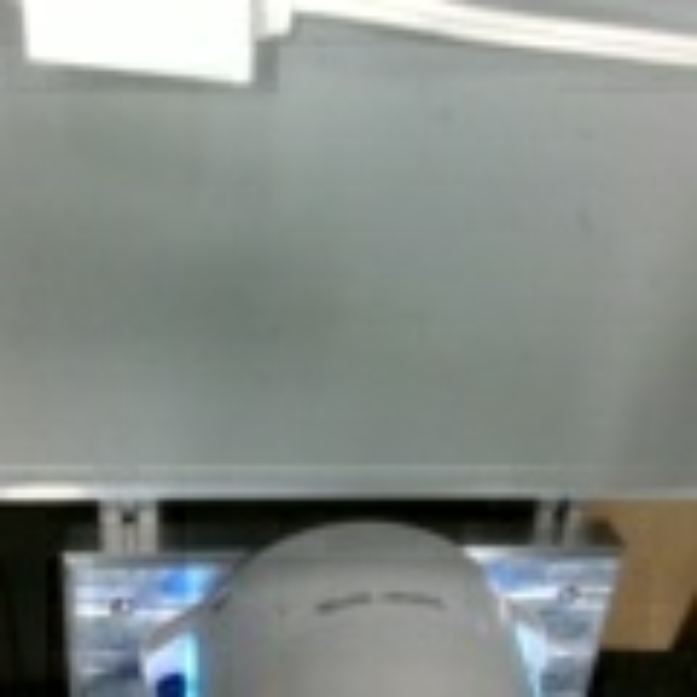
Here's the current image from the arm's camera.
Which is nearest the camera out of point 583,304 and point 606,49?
The nearer to the camera, of point 583,304 and point 606,49, is point 606,49.
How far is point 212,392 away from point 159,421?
Measured point to point, point 212,392 and point 159,421 are 1.6 centimeters apart.
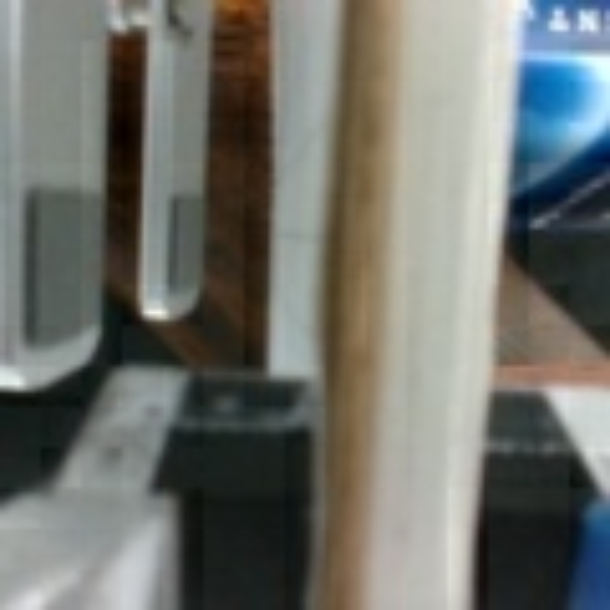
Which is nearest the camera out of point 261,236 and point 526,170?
The nearer to the camera, of point 261,236 and point 526,170, is point 526,170.
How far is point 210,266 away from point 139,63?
Measured point to point, point 210,266 and point 139,63 are 9.7 centimeters apart.
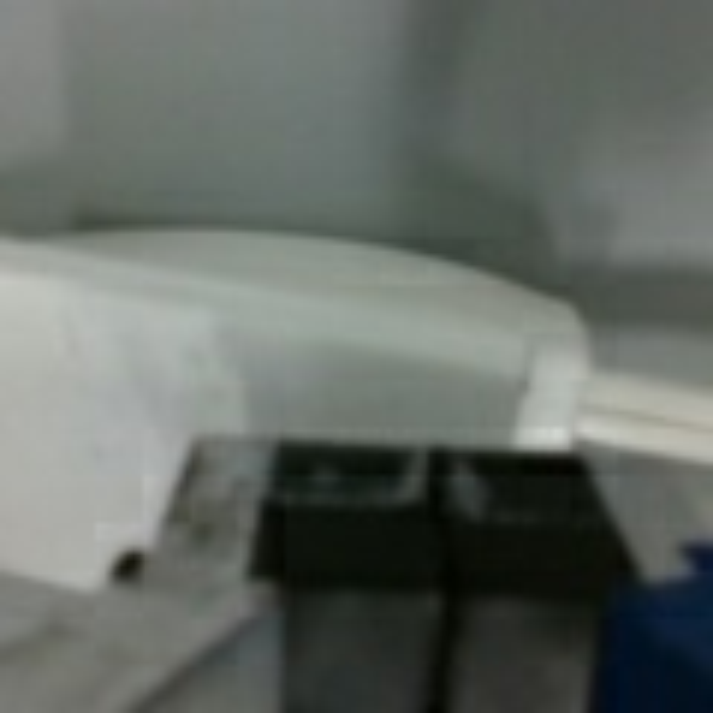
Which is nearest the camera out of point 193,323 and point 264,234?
The nearer to the camera, of point 193,323 and point 264,234, is point 193,323.
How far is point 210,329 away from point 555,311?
Measured point to point, point 210,329 and point 555,311 are 3.3 centimeters apart.
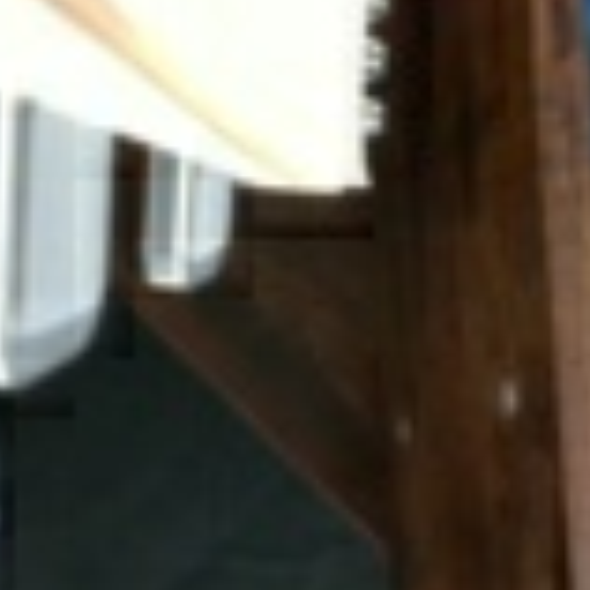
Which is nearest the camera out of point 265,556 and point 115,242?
The nearer to the camera, of point 265,556 and point 115,242, is point 115,242.
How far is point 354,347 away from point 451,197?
Measured point to point, point 354,347 and point 451,197 are 9.4 centimeters apart.
